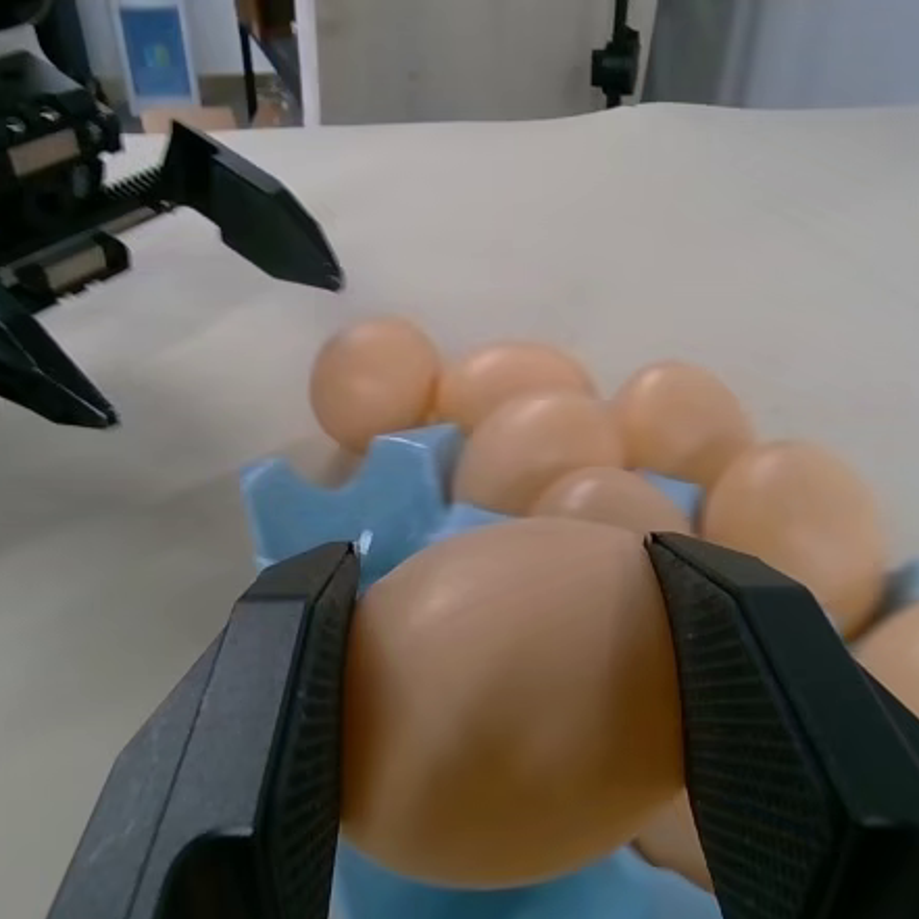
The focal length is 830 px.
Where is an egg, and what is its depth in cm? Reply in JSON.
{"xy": [511, 709], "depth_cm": 8.2}
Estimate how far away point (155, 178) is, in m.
0.244
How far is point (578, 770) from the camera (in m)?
0.083
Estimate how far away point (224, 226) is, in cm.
24.3
